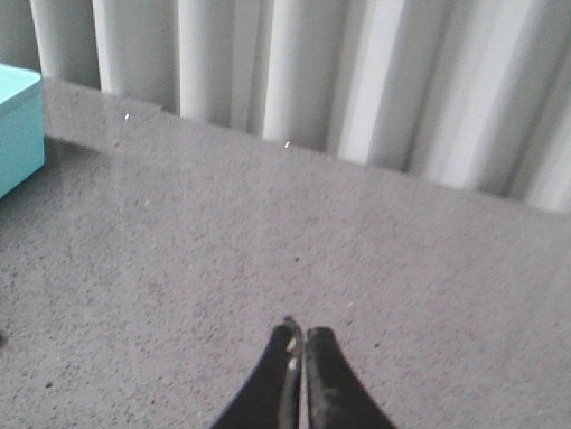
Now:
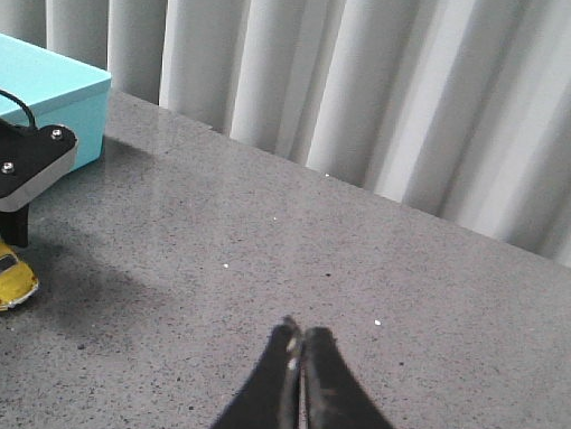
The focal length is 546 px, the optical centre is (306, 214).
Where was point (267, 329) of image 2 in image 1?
[238, 332]
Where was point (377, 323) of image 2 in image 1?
[350, 304]
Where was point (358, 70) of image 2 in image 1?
[303, 31]
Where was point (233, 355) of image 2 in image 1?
[206, 366]
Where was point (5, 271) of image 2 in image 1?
out of view
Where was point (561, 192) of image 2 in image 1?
[525, 132]
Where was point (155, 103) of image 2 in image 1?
[97, 89]
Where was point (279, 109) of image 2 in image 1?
[228, 80]
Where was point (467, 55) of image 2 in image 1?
[414, 3]
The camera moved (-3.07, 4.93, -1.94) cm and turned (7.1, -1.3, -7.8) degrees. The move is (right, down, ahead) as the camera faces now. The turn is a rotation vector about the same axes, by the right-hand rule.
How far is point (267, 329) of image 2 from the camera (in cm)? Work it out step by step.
Match in image 1: (238, 332)
Lens distortion: small
Without the rotation = (238, 332) rotated by (-7.1, 1.3, 7.8) degrees = (228, 394)
Parallax in y = 394 − 329 = 65 px
Pixels from centre = 394 − 214 = 180 px
Depth = (focal length × move down − pixels from centre × move ahead) / parallax = (546 × 4.93 − 180 × (-1.94)) / 65 = (2691.78 − (-349.2)) / 65 = 3040.98 / 65 = 46.8 cm
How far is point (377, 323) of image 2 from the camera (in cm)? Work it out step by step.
Match in image 1: (350, 304)
Lens distortion: small
Without the rotation = (350, 304) rotated by (-7.1, 1.3, 7.8) degrees = (346, 382)
Parallax in y = 382 − 323 = 59 px
Pixels from centre = 382 − 214 = 168 px
Depth = (focal length × move down − pixels from centre × move ahead) / parallax = (546 × 4.93 − 168 × (-1.94)) / 59 = (2691.78 − (-325.92)) / 59 = 3017.7 / 59 = 51.1 cm
